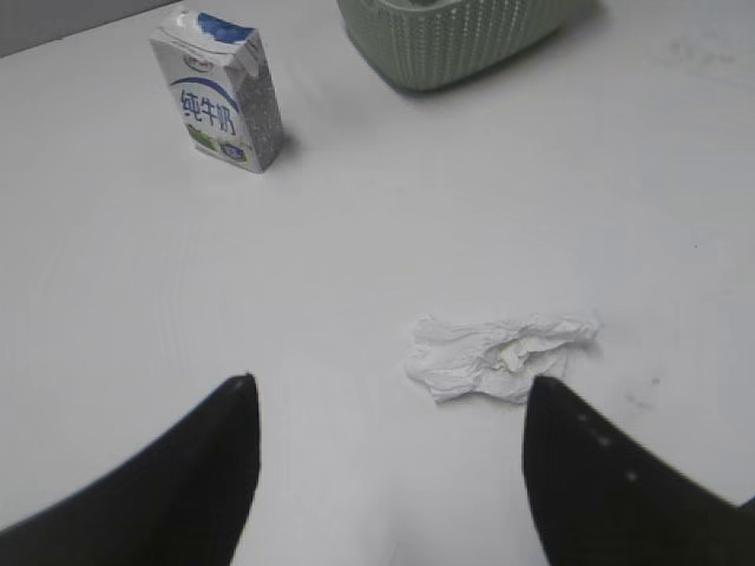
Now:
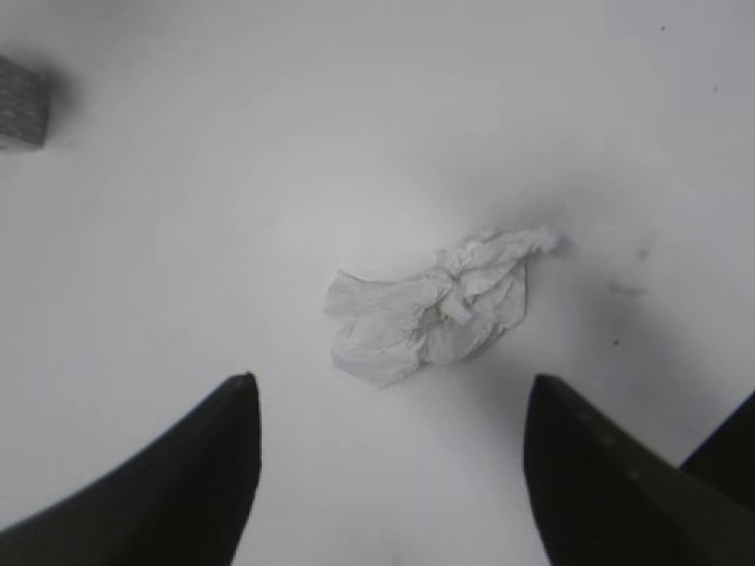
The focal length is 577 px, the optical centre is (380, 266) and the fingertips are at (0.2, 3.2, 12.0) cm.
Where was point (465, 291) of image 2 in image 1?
[521, 350]
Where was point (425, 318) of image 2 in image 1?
[487, 355]
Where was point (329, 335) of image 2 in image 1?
[407, 356]
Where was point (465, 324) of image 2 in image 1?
[516, 374]
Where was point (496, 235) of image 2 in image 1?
[555, 314]
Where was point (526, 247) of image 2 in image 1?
[577, 326]
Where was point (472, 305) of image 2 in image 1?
[525, 364]
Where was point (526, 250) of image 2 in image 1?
[576, 328]
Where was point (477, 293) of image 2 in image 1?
[532, 351]
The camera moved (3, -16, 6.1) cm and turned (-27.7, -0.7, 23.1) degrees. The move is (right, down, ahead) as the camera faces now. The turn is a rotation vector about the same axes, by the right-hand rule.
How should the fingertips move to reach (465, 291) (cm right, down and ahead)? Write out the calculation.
In image 1: (521, 350)
Lens distortion: small
With the camera's turn undone = (521, 350) rotated by (27.7, 0.7, -23.1) degrees = (503, -1)
Disparity in y = -1 - 291 = -292 px
Pixels from centre = -1 - 266 = -267 px
Depth = (focal length * move down - pixels from centre * move ahead) / disparity = (577 * (-16) - (-267) * 6.1) / (-292) = (-9232 - (-1628.7)) / (-292) = -7603.3 / (-292) = 26.0 cm
Right of the camera = (x - centre x) * depth / focal length = (465 - 380) * 26.0 / 577 = 3.8 cm
Down from the camera = (y - centre y) * depth / focal length = (291 - 266) * 26.0 / 577 = 1.1 cm
From the fingertips = (right, down, depth) - fingertips = (3.8, 1.1, 26.0) - (0.2, 3.2, 12.0) = (3.6, -2.1, 14.0) cm
If I closed now, would that point be between the fingertips? no
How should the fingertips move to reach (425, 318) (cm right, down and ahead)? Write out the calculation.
In image 1: (487, 355)
Lens distortion: small
With the camera's turn undone = (487, 355) rotated by (27.7, 0.7, -23.1) degrees = (470, 20)
Disparity in y = 20 - 318 = -298 px
Pixels from centre = 20 - 266 = -246 px
Depth = (focal length * move down - pixels from centre * move ahead) / disparity = (577 * (-16) - (-246) * 6.1) / (-298) = (-9232 - (-1500.6)) / (-298) = -7731.4 / (-298) = 25.9 cm
Right of the camera = (x - centre x) * depth / focal length = (425 - 380) * 25.9 / 577 = 2.0 cm
Down from the camera = (y - centre y) * depth / focal length = (318 - 266) * 25.9 / 577 = 2.3 cm
From the fingertips = (right, down, depth) - fingertips = (2.0, 2.3, 25.9) - (0.2, 3.2, 12.0) = (1.8, -0.9, 13.9) cm
If I closed now, would that point be between the fingertips? no
